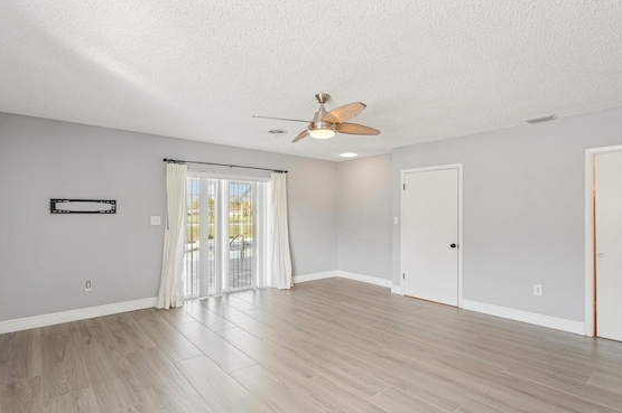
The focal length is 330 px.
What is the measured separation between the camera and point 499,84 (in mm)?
3015

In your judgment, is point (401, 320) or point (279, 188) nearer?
point (401, 320)

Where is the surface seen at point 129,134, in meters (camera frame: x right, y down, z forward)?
(-2.62, -1.03, 4.76)

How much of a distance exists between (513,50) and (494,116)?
5.70 ft

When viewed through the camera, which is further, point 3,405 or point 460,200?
point 460,200

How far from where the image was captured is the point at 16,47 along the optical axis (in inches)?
94.4

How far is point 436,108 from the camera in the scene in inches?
145

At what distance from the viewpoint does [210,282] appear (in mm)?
5548

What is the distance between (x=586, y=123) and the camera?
380 cm

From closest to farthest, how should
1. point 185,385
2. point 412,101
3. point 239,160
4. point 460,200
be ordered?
1. point 185,385
2. point 412,101
3. point 460,200
4. point 239,160

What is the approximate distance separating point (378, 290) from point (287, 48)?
15.4ft

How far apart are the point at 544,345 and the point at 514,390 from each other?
1.25 meters

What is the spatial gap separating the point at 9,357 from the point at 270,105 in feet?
11.8

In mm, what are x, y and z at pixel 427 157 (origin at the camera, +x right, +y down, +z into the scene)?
(1909, -803, 5358)

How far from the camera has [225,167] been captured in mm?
5655

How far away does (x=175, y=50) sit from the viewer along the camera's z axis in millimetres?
2431

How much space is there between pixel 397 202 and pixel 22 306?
5485 mm

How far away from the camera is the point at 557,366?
9.73ft

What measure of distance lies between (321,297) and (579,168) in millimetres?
3950

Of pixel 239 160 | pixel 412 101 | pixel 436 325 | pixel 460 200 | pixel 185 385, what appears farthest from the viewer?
pixel 239 160

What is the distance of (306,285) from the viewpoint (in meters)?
6.34

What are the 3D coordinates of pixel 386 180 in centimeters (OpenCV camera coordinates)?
(145, -49, 632)

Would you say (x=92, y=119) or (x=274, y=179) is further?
(x=274, y=179)
